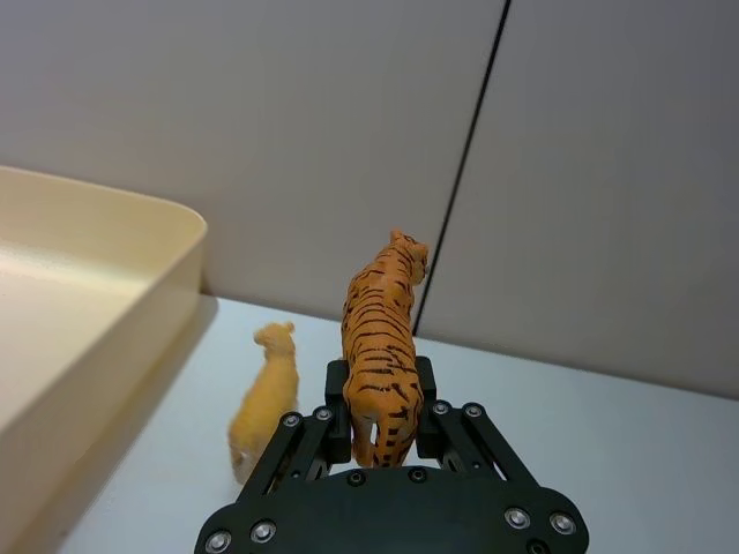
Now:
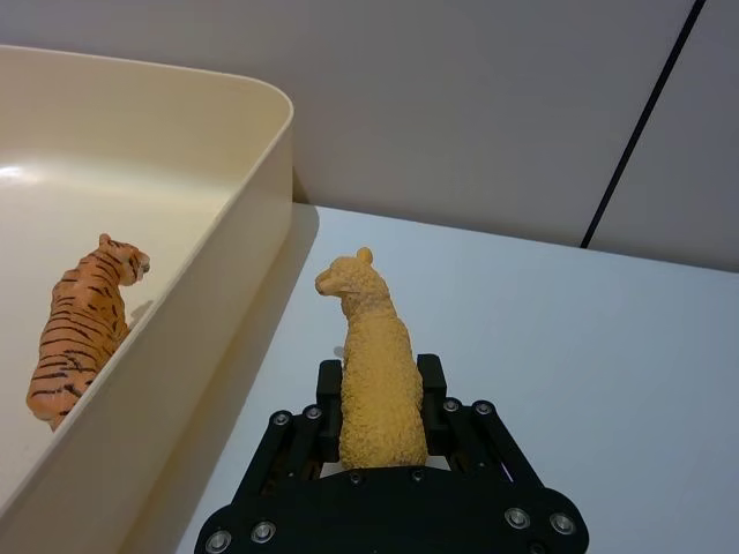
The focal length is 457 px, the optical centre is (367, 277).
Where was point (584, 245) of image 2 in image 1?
[416, 335]
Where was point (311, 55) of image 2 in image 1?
[223, 193]
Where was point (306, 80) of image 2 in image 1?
[218, 208]
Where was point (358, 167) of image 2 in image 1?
[253, 271]
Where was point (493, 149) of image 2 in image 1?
[348, 264]
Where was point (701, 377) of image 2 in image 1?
hidden
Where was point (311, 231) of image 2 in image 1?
[211, 316]
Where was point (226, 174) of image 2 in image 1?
[148, 270]
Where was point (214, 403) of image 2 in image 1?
[120, 433]
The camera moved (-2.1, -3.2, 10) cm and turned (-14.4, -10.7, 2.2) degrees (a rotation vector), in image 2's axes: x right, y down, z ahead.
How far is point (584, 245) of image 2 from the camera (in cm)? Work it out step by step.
Match in image 1: (416, 335)
Lens distortion: small
Without the rotation = (416, 335) rotated by (14.4, 10.7, -2.2) degrees = (506, 216)
Shift in x = 506 - 584 = -78 px
Pixels from centre = 506 - 367 = 139 px
Depth = (focal length · move right - pixels from centre · move ahead) / shift = (457 · (-2.1) - 139 · 10) / (-78) = (-959.7 - 1390) / (-78) = -2349.7 / (-78) = 30.1 cm
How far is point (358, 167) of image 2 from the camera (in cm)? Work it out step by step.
Match in image 1: (253, 271)
Lens distortion: small
Without the rotation = (253, 271) rotated by (14.4, 10.7, -2.2) degrees = (336, 158)
Shift in x = 336 - 358 = -22 px
Pixels from centre = 336 - 367 = -31 px
Depth = (focal length · move right - pixels from centre · move ahead) / shift = (457 · (-2.1) - (-31) · 10) / (-22) = (-959.7 - (-310)) / (-22) = -649.7 / (-22) = 29.5 cm
